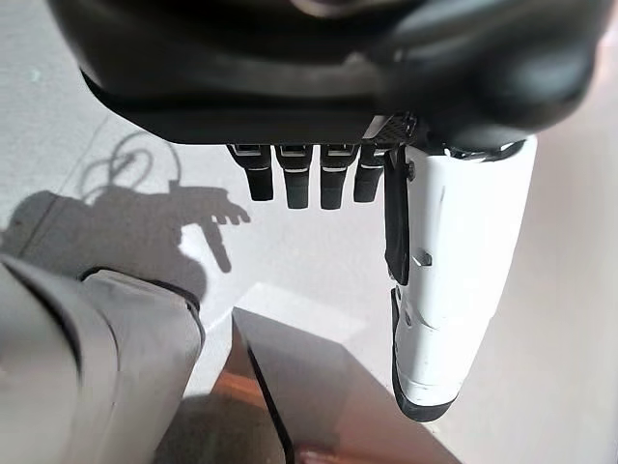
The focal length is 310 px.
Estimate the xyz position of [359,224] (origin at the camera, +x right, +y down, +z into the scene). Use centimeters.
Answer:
(10.2, -0.5, 76.3)

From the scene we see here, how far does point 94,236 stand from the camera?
508 millimetres

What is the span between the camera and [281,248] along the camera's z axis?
0.671m

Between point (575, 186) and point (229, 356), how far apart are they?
4.420 ft

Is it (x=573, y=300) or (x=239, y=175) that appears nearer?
(x=239, y=175)

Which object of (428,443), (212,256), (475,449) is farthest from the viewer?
(475,449)

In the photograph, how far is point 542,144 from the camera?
3.731 feet

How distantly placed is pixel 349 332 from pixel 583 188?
113.0cm

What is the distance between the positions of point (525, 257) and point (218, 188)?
1.028 m

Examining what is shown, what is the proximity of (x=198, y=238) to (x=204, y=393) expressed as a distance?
28.4 cm

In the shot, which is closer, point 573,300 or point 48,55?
point 48,55

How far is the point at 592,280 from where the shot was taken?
1.198 m

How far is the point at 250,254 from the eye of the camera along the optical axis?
637 mm

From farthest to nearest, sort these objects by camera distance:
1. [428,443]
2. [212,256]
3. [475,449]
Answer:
[475,449] → [212,256] → [428,443]

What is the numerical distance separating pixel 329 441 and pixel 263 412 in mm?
371

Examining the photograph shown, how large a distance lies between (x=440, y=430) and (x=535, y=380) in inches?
16.64

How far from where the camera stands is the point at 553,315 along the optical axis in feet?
3.618

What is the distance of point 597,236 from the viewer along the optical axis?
122.3 cm

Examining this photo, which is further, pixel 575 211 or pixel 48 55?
pixel 575 211

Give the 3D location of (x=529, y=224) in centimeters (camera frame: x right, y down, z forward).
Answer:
(73.4, -0.7, 108.9)

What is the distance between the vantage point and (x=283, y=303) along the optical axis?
66.5 cm

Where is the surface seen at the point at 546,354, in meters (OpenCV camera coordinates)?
(0.780, 0.435, 1.071)

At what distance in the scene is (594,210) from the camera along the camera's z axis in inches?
48.22
